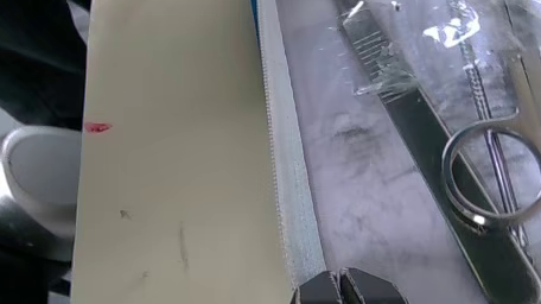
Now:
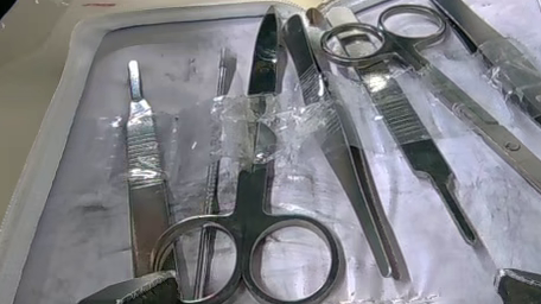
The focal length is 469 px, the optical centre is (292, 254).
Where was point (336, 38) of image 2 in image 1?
out of view
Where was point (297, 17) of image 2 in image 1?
out of view
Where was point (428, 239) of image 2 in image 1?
out of view
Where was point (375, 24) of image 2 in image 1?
out of view
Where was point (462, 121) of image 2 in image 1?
out of view
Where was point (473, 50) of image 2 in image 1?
out of view
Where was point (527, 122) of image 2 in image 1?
out of view
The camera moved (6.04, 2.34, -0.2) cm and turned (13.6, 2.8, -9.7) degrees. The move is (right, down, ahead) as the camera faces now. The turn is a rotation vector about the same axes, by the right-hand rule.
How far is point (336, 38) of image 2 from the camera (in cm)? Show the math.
In image 1: out of view, so can't triangulate
Estimated depth ≈ 16.7 cm
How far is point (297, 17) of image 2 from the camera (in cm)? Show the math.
In image 1: out of view, so can't triangulate
Estimated depth ≈ 17.2 cm
